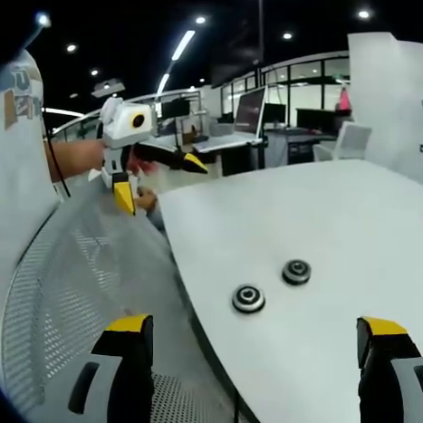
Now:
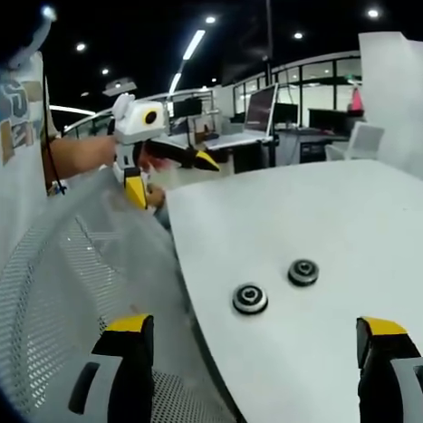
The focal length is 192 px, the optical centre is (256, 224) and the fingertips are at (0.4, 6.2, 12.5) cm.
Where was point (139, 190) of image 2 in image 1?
[126, 196]
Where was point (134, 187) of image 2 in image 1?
[122, 192]
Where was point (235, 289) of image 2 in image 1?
[235, 290]
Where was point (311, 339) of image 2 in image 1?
[307, 335]
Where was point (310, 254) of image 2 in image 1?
[302, 255]
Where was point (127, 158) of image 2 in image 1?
[115, 162]
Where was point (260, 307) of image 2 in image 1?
[257, 306]
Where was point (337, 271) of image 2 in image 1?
[329, 270]
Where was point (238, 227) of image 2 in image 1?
[232, 230]
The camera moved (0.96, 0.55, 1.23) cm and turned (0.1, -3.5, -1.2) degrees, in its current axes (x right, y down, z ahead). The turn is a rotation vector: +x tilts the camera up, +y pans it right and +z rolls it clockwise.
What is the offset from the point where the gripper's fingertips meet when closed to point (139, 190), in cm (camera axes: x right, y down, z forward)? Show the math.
Match in image 1: (126, 196)
Lens distortion: too large to triangulate
Depth ≈ 21.8 cm
Right of the camera ≈ -15.6 cm
Down from the camera ≈ -4.5 cm
From the fingertips = (right, down, depth) - fingertips = (-15.6, -4.5, 21.8) - (0.4, 6.2, 12.5) = (-16.0, -10.7, 9.3) cm
Between the fingers? no
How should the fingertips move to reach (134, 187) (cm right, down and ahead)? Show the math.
Match in image 1: (122, 192)
Lens distortion: too large to triangulate
Depth ≈ 21.6 cm
Right of the camera ≈ -16.3 cm
Down from the camera ≈ -5.1 cm
From the fingertips = (right, down, depth) - fingertips = (-16.3, -5.1, 21.6) - (0.4, 6.2, 12.5) = (-16.7, -11.3, 9.1) cm
Between the fingers? no
